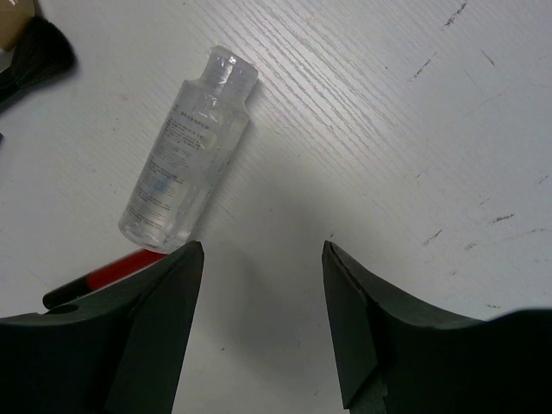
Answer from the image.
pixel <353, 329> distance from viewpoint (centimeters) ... 9
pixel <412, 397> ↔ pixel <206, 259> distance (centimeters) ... 19
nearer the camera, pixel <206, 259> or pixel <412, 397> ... pixel <412, 397>
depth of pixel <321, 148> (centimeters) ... 21
